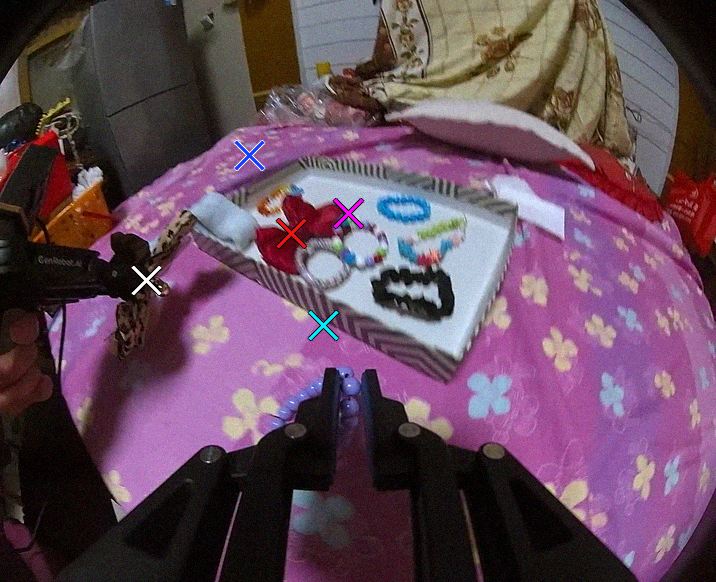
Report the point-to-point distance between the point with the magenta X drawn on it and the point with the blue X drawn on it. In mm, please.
about 444 mm
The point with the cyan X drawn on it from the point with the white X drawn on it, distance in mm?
about 155 mm
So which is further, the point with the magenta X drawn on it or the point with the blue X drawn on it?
the point with the blue X drawn on it
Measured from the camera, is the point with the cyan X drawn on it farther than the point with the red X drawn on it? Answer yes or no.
no
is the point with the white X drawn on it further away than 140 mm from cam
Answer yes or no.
yes
